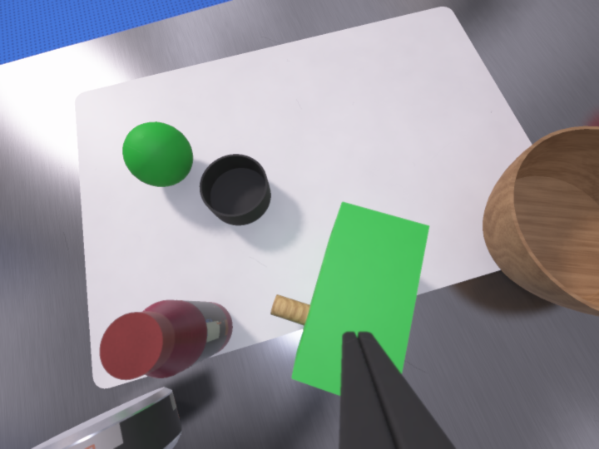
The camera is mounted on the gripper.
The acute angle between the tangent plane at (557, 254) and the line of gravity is 90°.
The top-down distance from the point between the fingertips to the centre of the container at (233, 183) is 0.14 m.
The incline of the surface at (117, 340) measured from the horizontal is 0°.
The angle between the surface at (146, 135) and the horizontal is 7°.
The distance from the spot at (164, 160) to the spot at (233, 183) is 0.06 m.
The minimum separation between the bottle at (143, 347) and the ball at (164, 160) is 0.11 m.
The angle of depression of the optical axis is 74°.
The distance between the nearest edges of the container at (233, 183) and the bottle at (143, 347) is 0.07 m.
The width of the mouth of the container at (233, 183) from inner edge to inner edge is 0.06 m.
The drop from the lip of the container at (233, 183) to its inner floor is 0.02 m.
